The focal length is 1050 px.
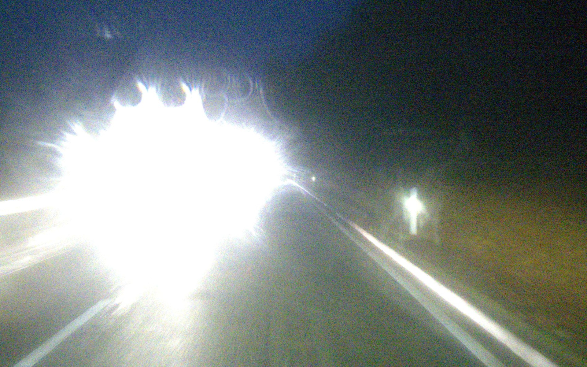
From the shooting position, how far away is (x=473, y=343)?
9138mm

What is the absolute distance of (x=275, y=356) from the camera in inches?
334

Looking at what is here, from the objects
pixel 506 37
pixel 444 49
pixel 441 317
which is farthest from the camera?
pixel 444 49

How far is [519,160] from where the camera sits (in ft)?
80.0

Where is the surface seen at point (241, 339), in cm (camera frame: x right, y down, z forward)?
(-45, 141, 931)

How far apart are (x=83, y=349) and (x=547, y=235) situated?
23.2ft

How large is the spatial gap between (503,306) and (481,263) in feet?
13.8

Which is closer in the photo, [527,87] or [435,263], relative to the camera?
[435,263]

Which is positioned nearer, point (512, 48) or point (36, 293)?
point (36, 293)

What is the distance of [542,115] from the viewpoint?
98.1ft

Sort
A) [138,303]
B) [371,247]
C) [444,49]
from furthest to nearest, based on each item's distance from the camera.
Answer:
[444,49], [371,247], [138,303]

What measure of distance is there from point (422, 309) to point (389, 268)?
14.2 feet

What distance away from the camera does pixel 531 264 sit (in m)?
13.3

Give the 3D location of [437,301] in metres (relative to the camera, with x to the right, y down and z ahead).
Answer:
(1.67, 1.38, 11.98)

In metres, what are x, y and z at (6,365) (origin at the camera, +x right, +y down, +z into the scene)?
(-2.17, 1.40, 7.98)

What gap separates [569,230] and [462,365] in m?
5.60

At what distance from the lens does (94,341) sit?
359 inches

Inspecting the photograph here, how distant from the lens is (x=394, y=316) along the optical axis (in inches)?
428

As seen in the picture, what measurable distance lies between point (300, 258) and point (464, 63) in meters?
23.3

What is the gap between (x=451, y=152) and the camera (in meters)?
37.5

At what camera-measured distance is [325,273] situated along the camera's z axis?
15.2 metres

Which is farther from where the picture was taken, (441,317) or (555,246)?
(555,246)

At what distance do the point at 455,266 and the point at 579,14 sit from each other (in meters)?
10.4
